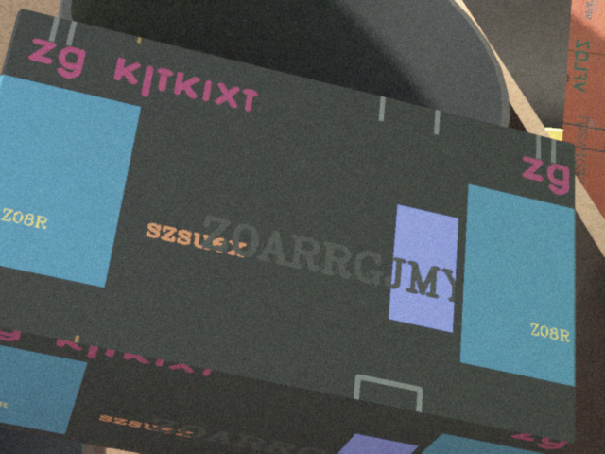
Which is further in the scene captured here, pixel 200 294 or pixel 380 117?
pixel 380 117

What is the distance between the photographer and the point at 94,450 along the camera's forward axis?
1.704ft

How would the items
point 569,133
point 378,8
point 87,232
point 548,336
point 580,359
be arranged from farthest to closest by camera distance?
1. point 569,133
2. point 378,8
3. point 580,359
4. point 548,336
5. point 87,232

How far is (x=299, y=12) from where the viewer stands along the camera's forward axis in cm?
56.9

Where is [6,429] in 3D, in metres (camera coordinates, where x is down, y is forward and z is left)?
(0.074, 0.480, 0.109)

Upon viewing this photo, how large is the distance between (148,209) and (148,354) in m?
0.038

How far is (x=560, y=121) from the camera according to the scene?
0.976 metres

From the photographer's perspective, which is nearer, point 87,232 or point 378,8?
point 87,232

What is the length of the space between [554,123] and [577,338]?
566 millimetres

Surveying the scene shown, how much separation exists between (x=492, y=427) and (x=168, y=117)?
11.1cm

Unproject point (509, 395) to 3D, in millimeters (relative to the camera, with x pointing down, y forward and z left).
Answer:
(41, 321, -51)

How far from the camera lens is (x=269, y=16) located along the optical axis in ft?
1.875

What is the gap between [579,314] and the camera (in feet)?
1.407

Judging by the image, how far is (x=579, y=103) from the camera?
59.6 cm

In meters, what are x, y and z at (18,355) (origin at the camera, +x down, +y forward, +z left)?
(0.030, 0.308, 0.067)

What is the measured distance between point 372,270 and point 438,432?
0.043 m

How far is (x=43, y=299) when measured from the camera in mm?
301

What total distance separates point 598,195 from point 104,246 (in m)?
0.350

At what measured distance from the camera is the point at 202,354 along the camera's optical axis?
12.02 inches

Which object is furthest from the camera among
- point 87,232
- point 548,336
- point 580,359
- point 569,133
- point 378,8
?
point 569,133

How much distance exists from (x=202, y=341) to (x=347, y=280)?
4.1 cm

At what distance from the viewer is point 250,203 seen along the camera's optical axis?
32.8cm
